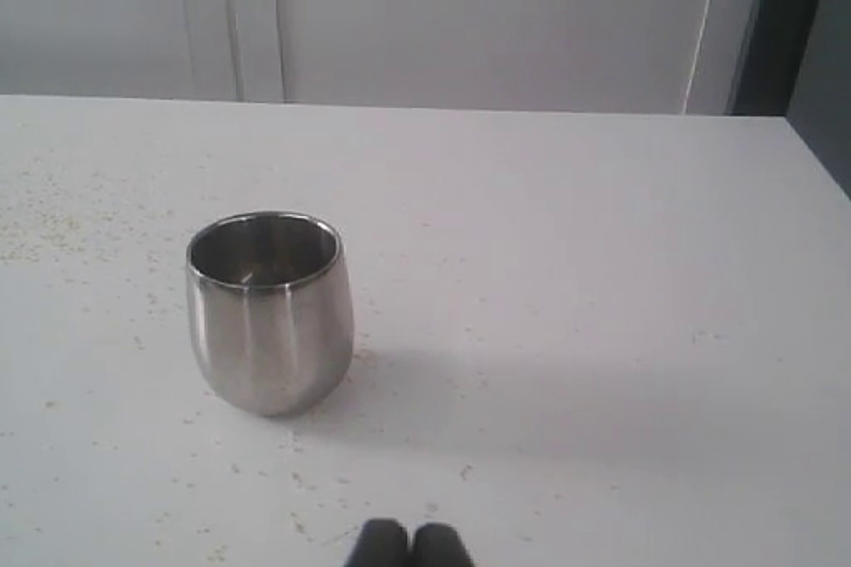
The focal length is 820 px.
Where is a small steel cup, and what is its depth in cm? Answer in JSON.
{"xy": [270, 303], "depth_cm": 34.9}
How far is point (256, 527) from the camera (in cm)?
34.1
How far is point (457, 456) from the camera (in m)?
0.374
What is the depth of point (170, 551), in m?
0.332
